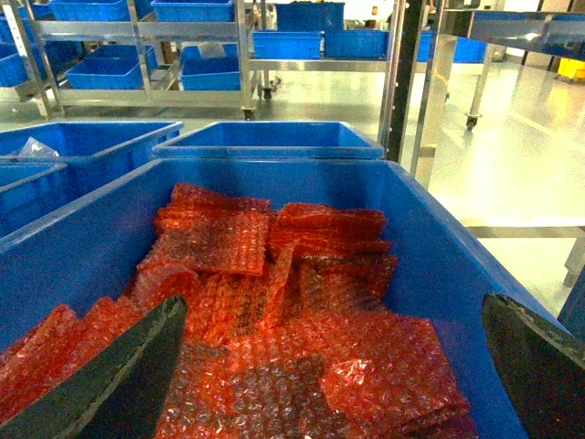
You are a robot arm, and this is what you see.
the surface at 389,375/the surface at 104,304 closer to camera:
the surface at 389,375
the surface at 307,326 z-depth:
11.3 inches
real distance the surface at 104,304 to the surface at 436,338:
10.4 inches
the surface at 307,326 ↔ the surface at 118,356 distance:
8.8 inches
